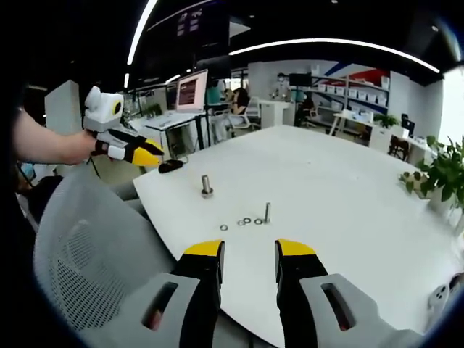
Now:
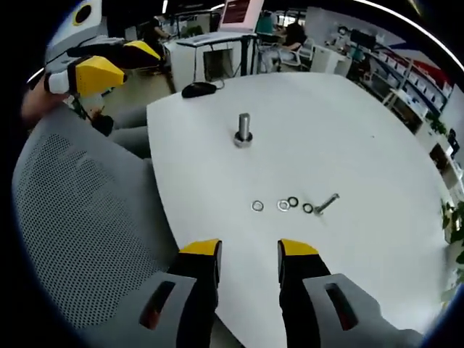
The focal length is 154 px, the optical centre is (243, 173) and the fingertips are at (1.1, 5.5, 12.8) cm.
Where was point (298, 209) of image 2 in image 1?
[251, 224]
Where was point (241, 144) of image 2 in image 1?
[206, 196]
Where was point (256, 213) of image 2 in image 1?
[224, 232]
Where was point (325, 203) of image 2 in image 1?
[265, 213]
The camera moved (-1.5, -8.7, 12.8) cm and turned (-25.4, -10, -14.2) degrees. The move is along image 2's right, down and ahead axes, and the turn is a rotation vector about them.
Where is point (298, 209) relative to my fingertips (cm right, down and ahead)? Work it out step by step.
In image 1: (251, 224)
Lens distortion: small
Without the rotation = (251, 224) rotated by (25.4, 10, 14.2) degrees = (273, 158)
Disparity in y = 158 - 209 = -51 px
Pixels from centre = 158 - 173 = -15 px
Depth = (focal length * move down - pixels from centre * move ahead) / disparity = (154 * (-8.7) - (-15) * 12.8) / (-51) = (-1339.8 - (-192)) / (-51) = -1147.8 / (-51) = 22.5 cm
Right of the camera ~ 8.6 cm
Down from the camera ~ 5.7 cm
From the fingertips = (right, down, depth) - fingertips = (8.6, 5.7, 22.5) - (1.1, 5.5, 12.8) = (7.5, 0.2, 9.7) cm
If I closed now, would that point be between the fingertips? no
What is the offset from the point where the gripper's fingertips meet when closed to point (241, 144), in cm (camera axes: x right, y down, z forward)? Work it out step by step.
In image 1: (206, 196)
Lens distortion: small
Without the rotation = (206, 196) rotated by (25.4, 10, 14.2) degrees = (237, 120)
Disparity in y = 120 - 144 = -24 px
Pixels from centre = 120 - 173 = -53 px
Depth = (focal length * move down - pixels from centre * move ahead) / disparity = (154 * (-8.7) - (-53) * 12.8) / (-24) = (-1339.8 - (-678.4)) / (-24) = -661.4 / (-24) = 27.6 cm
Right of the camera = (x - centre x) * depth / focal length = (241 - 243) * 27.6 / 154 = -0.4 cm
Down from the camera = (y - centre y) * depth / focal length = (144 - 173) * 27.6 / 154 = -5.2 cm
From the fingertips = (right, down, depth) - fingertips = (-0.4, -5.2, 27.6) - (1.1, 5.5, 12.8) = (-1.5, -10.7, 14.8) cm
If I closed now, would that point be between the fingertips? no
